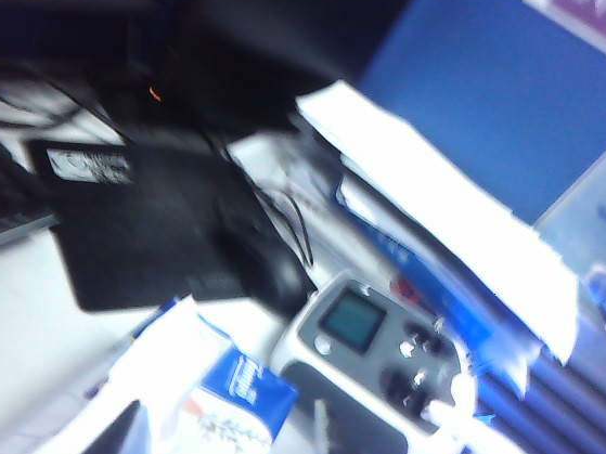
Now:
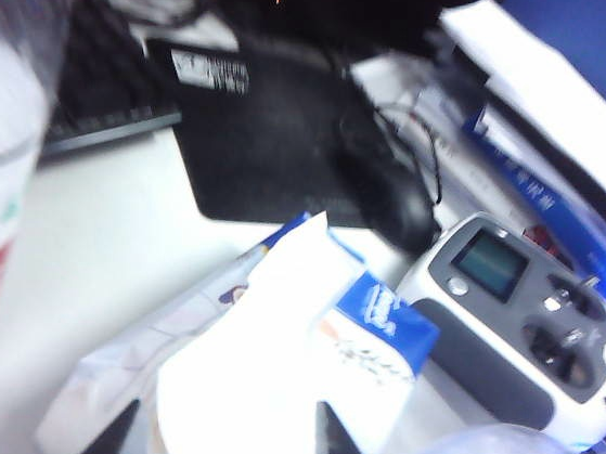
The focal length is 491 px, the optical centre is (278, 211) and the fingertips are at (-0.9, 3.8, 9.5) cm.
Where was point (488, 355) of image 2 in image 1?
[349, 405]
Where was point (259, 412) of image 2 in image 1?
out of view
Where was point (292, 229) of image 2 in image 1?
[160, 315]
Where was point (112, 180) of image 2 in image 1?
out of view
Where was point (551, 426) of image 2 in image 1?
out of view
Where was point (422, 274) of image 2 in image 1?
[292, 337]
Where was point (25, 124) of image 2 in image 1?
out of view
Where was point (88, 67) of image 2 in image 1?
out of view
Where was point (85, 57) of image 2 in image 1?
out of view
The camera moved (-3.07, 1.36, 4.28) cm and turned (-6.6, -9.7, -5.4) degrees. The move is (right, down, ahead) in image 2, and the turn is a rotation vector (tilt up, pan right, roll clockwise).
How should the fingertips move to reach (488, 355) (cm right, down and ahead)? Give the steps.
In image 1: (349, 405)
Lens distortion: small
Without the rotation = (349, 405) rotated by (6.6, 9.7, 5.4) degrees = (416, 357)
Parallax in x = 416 - 488 = -72 px
Pixels from centre = 416 - 278 = 138 px
Depth = (focal length * move right - pixels from centre * move ahead) / parallax = (491 * (-3.07) - 138 * 4.28) / (-72) = (-1507.37 - 590.64) / (-72) = -2098.01 / (-72) = 29.1 cm
Right of the camera = (x - centre x) * depth / focal length = (488 - 278) * 29.1 / 491 = 12.4 cm
Down from the camera = (y - centre y) * depth / focal length = (355 - 211) * 29.1 / 491 = 8.5 cm
Offset = (right, down, depth) - fingertips = (12.4, 8.5, 29.1) - (-0.9, 3.8, 9.5) = (13.3, 4.7, 19.6) cm
Between the fingers? no
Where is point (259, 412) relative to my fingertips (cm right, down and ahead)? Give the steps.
In image 1: out of view, so can't triangulate
Depth by eye ~ 17.3 cm
Right of the camera = (x - centre x) * depth / focal length = (259 - 278) * 17.3 / 491 = -0.7 cm
Down from the camera = (y - centre y) * depth / focal length = (412 - 211) * 17.3 / 491 = 7.1 cm
Offset = (right, down, depth) - fingertips = (-0.7, 7.1, 17.3) - (-0.9, 3.8, 9.5) = (0.2, 3.3, 7.8) cm
Between the fingers? no
